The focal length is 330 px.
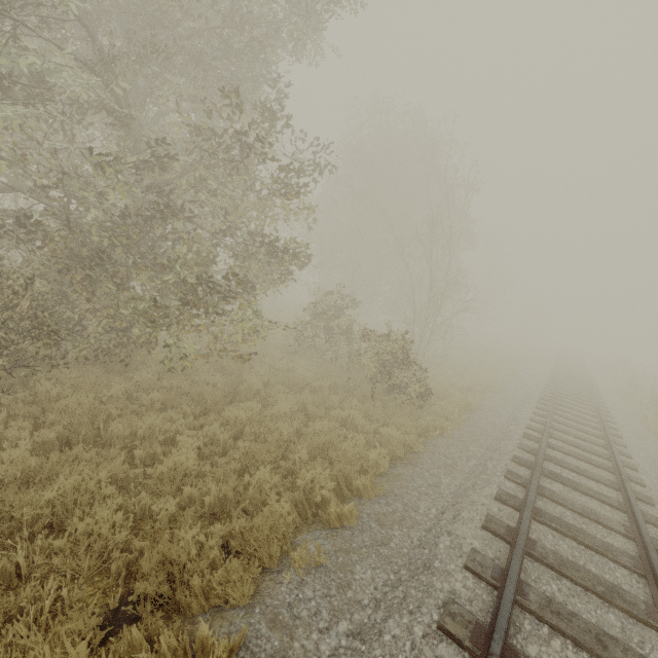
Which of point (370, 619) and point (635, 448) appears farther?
point (635, 448)

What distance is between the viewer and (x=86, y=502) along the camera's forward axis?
14.0 ft

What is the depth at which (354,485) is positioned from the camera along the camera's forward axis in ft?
18.2

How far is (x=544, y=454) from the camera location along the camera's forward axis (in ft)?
25.4

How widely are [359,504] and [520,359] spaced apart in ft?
80.1

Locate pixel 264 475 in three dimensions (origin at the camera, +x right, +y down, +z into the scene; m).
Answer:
(-0.97, 2.21, 4.95)

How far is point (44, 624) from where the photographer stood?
295 centimetres

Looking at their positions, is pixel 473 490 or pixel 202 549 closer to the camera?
pixel 202 549

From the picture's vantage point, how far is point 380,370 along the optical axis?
10.7 metres

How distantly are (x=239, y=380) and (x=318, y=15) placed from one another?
9.85 metres

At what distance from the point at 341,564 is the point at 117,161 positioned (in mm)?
6826

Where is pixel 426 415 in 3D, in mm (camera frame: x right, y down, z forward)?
(2854, 2552, 9664)

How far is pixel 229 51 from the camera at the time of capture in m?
8.58

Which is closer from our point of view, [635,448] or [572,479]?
[572,479]

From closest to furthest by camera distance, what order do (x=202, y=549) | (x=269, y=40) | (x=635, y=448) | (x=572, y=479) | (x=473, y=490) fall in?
(x=202, y=549)
(x=473, y=490)
(x=572, y=479)
(x=269, y=40)
(x=635, y=448)

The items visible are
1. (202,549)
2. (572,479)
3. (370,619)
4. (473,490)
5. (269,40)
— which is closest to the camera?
(370,619)

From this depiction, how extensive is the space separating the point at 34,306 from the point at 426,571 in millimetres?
8306

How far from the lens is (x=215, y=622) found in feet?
10.1

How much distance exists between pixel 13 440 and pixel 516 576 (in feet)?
23.8

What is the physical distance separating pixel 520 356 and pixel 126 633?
104 feet

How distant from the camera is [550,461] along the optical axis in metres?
7.58

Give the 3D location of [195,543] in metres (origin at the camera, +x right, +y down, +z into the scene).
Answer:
(-1.71, 2.75, 4.22)

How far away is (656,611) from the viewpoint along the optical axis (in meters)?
3.91
